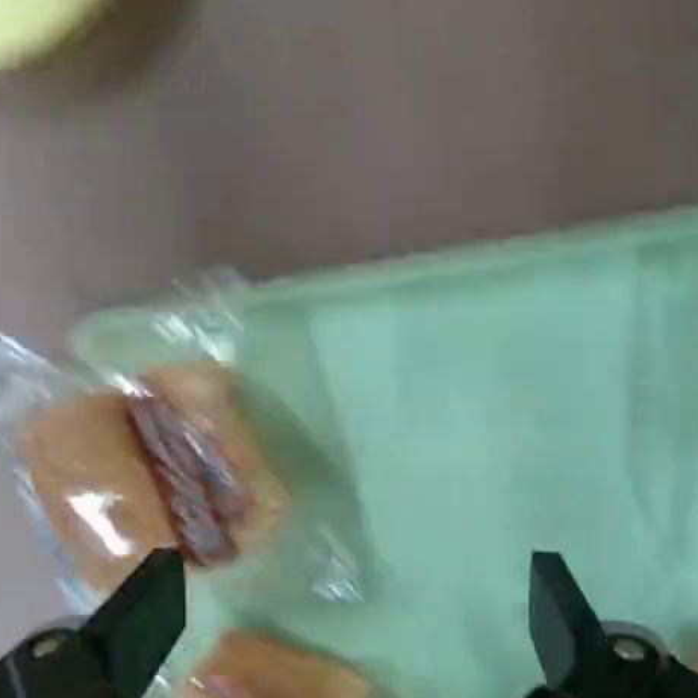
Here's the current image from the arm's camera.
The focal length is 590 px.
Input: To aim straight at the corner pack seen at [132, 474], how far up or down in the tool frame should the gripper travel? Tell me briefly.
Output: 7 millimeters up in the tool frame.
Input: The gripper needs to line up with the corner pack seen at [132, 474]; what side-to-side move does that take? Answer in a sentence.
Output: It's 84 millimeters to the left.
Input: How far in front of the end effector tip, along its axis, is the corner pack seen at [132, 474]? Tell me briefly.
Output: Around 49 millimeters forward.
